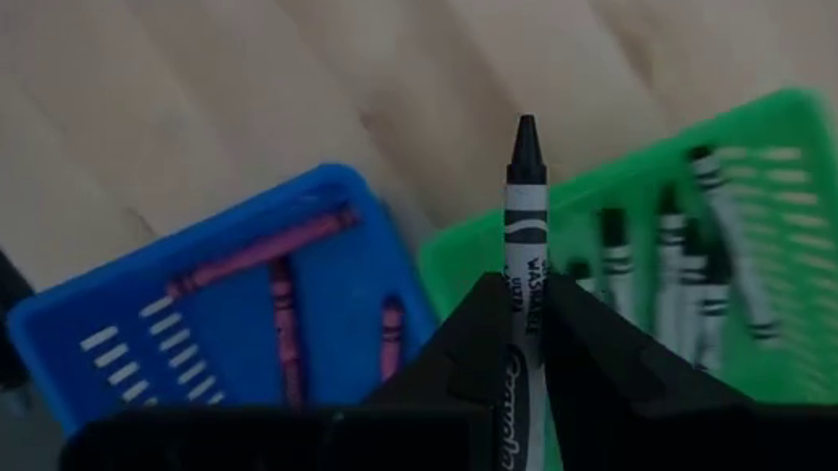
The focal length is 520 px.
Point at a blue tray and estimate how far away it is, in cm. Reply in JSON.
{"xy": [92, 338], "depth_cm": 16.2}
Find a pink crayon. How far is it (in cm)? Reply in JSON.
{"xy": [274, 246], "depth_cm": 18.9}
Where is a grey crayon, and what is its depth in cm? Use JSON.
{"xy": [521, 455], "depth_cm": 9.3}
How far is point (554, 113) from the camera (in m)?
0.188
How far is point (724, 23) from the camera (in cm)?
18.1
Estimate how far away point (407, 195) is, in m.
0.195
